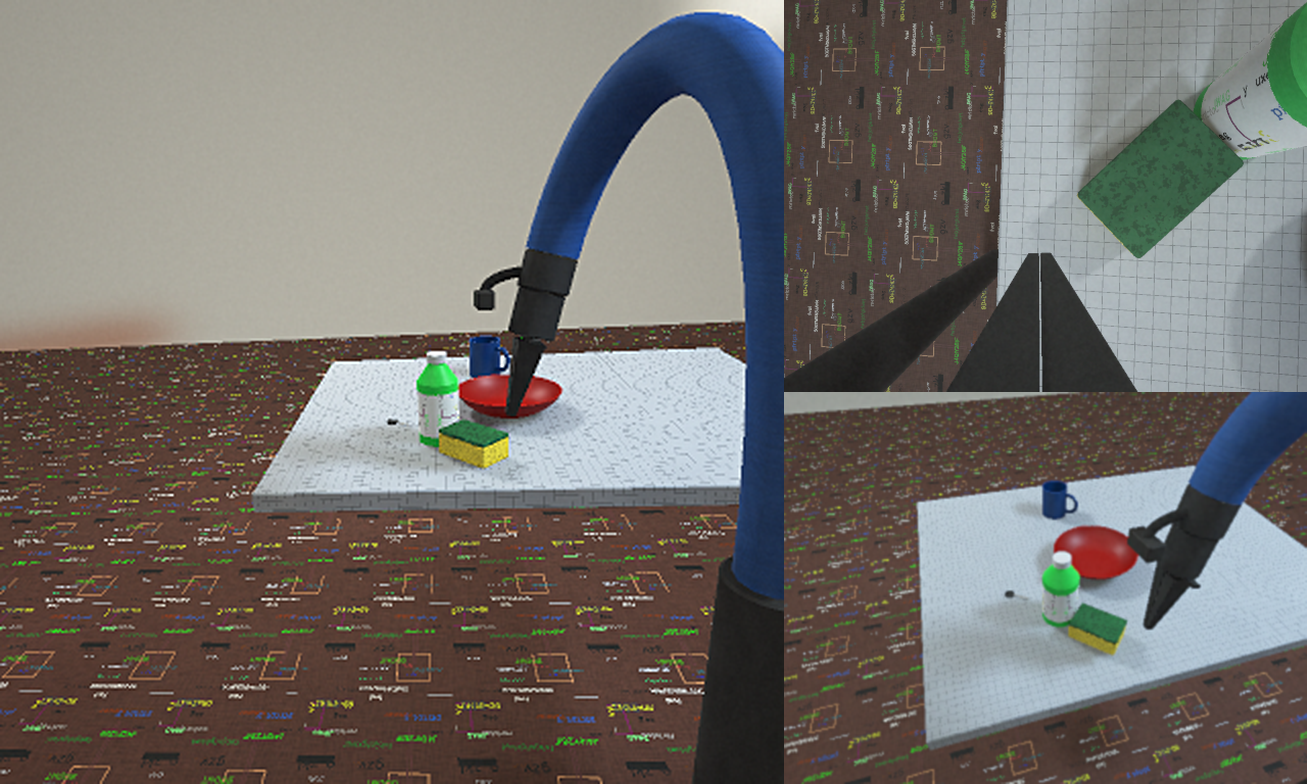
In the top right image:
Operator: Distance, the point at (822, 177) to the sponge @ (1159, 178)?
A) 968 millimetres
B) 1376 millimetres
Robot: B)
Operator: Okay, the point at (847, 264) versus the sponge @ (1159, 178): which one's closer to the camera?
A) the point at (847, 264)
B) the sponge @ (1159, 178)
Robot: B)
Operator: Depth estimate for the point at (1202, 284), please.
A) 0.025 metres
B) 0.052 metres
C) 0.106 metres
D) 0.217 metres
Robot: D)
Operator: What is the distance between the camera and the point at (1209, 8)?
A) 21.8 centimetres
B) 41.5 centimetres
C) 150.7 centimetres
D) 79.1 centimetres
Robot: A)
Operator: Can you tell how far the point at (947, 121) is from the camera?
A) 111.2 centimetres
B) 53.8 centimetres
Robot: A)
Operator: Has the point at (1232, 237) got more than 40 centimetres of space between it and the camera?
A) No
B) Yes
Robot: A)
